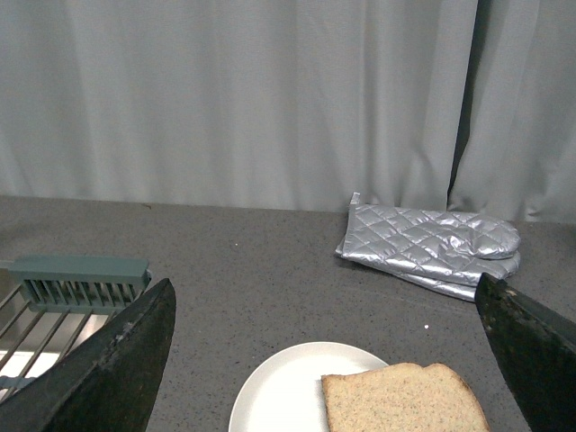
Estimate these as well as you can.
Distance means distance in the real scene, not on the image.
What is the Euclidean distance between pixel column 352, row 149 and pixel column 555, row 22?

32.3 cm

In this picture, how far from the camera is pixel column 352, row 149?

59.6 cm

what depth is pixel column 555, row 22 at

49.3 cm

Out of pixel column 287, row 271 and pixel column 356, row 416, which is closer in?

pixel column 356, row 416

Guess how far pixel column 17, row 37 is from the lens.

53.9 cm

